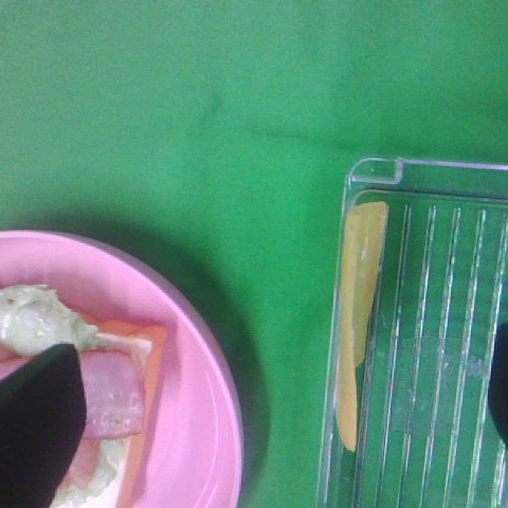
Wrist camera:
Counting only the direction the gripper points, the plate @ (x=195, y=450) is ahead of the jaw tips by 12.4 cm.
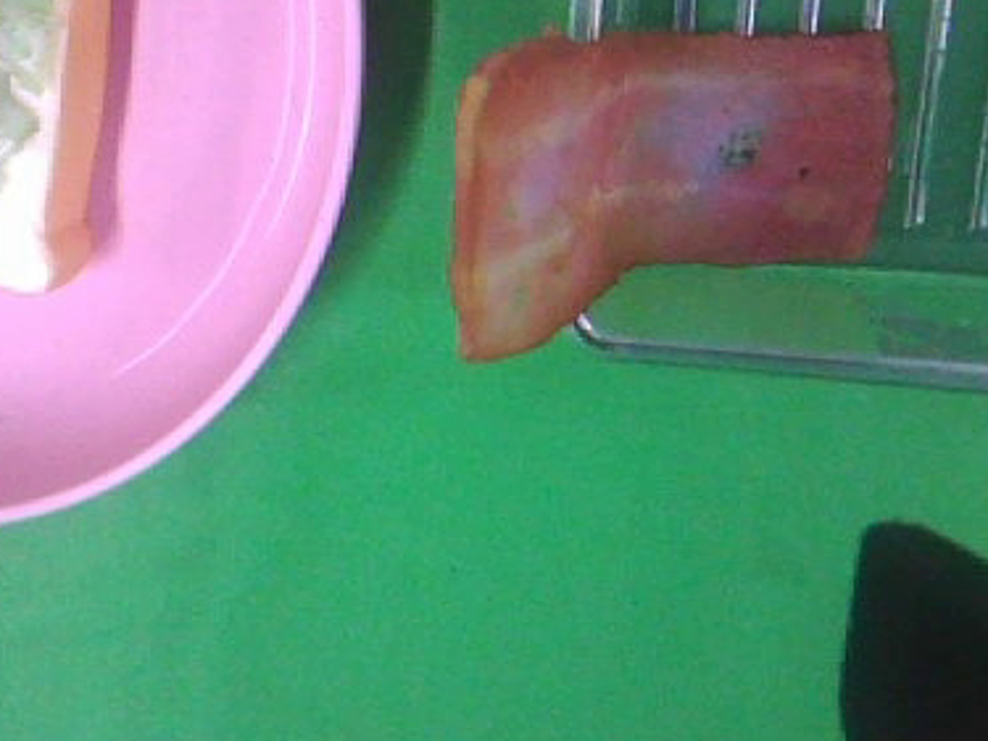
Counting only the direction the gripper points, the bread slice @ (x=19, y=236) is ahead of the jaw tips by 14.8 cm.
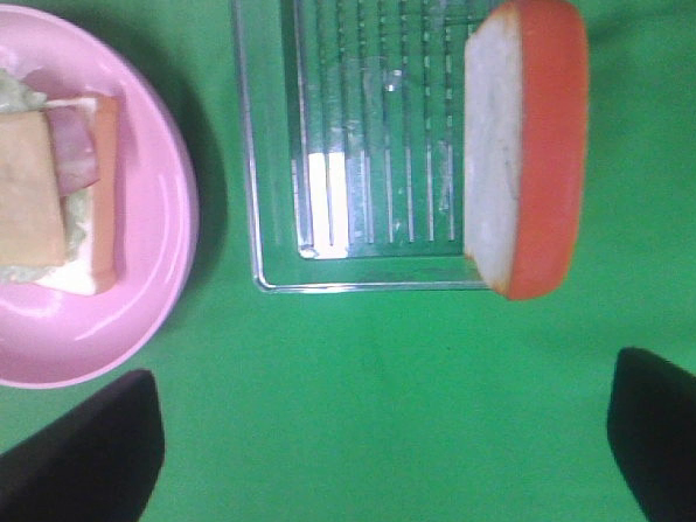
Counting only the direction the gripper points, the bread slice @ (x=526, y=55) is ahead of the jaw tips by 7.2 cm.
